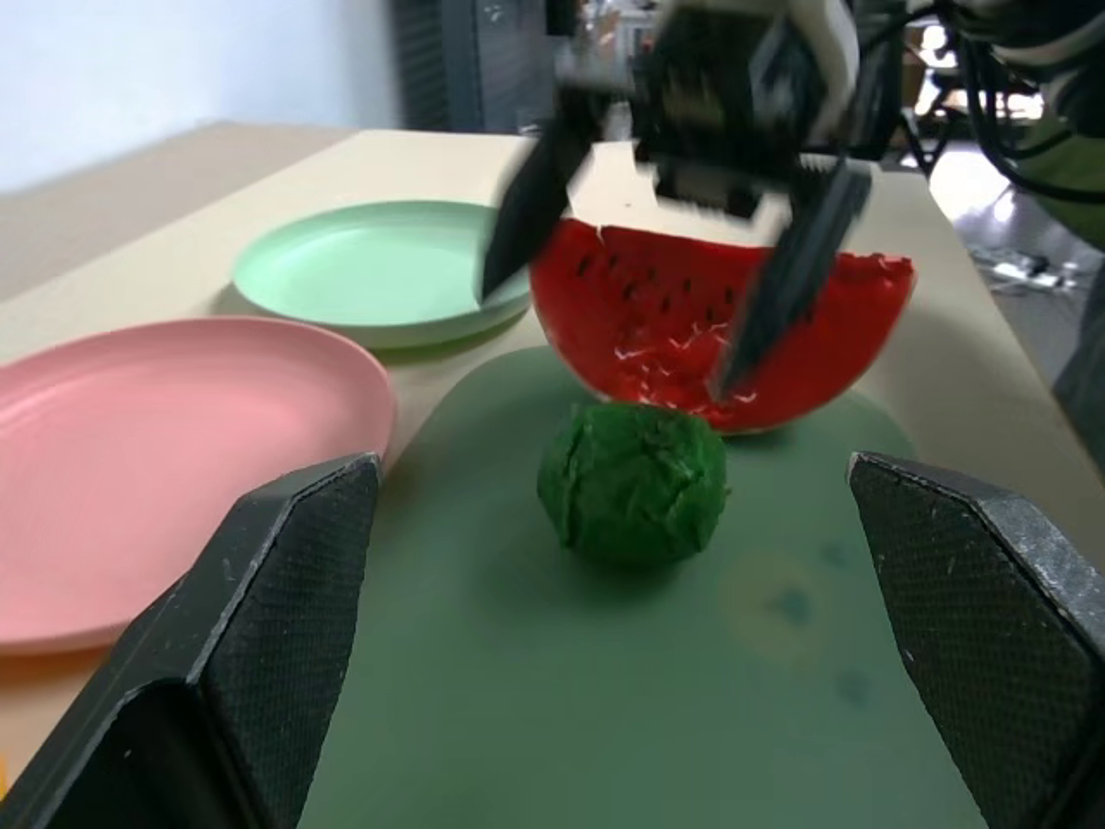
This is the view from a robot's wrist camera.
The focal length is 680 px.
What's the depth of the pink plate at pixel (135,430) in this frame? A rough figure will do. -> about 301 mm
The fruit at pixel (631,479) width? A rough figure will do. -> about 59 mm
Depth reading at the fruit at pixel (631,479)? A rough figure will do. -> about 205 mm
